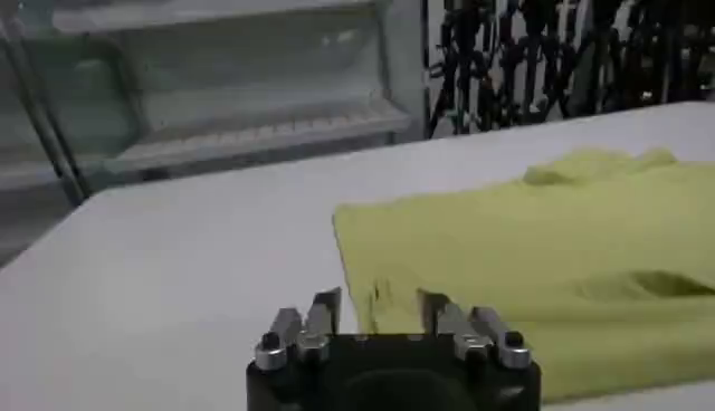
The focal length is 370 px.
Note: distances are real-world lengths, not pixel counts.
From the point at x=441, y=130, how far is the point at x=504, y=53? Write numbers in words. three hundred sixty-eight millimetres
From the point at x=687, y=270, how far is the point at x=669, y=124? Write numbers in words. four hundred eighty-two millimetres
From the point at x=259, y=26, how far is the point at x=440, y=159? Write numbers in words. nine hundred ninety-four millimetres
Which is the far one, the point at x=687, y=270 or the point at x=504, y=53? the point at x=504, y=53
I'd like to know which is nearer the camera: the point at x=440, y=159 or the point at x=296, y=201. the point at x=296, y=201
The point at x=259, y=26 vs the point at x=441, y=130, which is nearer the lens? the point at x=259, y=26
